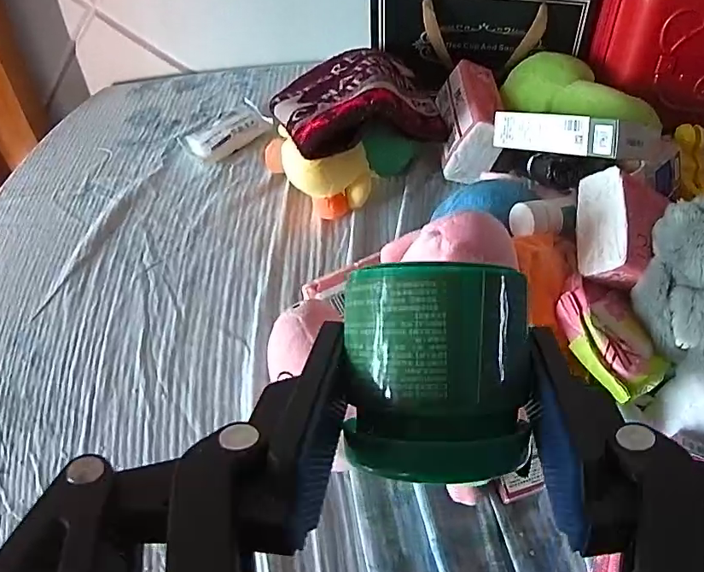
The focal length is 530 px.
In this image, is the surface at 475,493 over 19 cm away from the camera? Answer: yes
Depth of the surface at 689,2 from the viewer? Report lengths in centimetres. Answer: 43.9
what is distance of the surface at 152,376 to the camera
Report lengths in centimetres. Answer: 47.2
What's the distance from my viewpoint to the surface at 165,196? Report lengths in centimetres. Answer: 60.0
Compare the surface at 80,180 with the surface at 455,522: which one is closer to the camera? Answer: surface at 455,522
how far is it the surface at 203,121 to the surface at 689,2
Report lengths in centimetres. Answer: 64.0
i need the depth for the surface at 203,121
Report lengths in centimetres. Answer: 67.4
